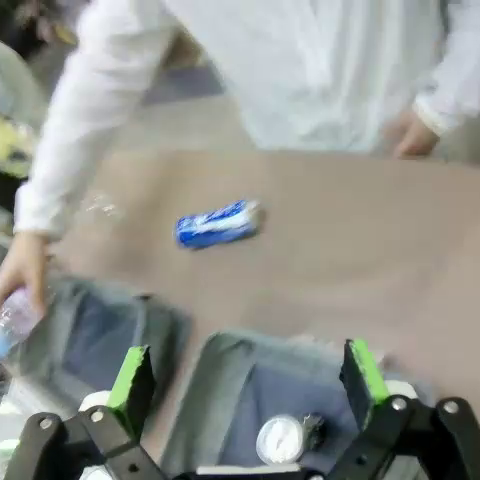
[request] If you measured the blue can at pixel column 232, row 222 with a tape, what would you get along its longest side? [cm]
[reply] 14.2 centimeters
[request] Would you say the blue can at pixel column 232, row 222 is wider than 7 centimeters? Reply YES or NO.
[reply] NO
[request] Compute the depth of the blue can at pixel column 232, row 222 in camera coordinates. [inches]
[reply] 21.2 inches
